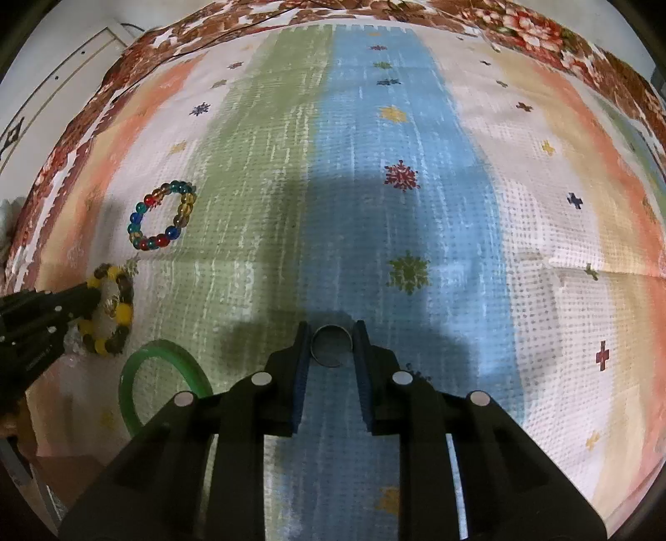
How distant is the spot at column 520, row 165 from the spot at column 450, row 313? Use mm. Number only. 131
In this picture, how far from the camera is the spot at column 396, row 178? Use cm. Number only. 14.4
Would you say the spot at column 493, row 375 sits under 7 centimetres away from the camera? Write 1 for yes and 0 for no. 0
